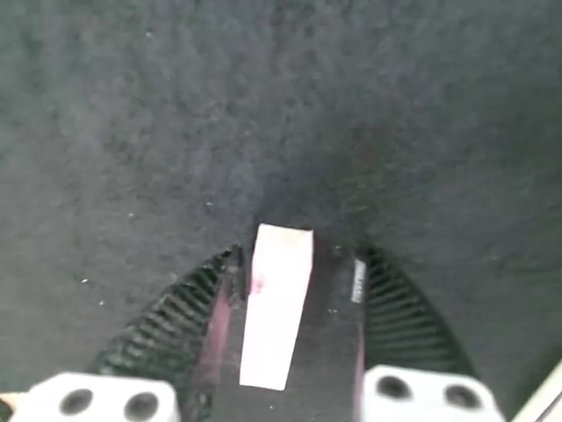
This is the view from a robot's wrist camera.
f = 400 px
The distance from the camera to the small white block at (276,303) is 12 centimeters.
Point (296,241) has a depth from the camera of 12 centimeters.
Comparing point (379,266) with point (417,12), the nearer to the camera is point (417,12).
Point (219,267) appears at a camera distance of 12 centimeters.
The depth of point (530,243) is 11 centimeters.
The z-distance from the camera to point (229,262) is 12 centimeters.
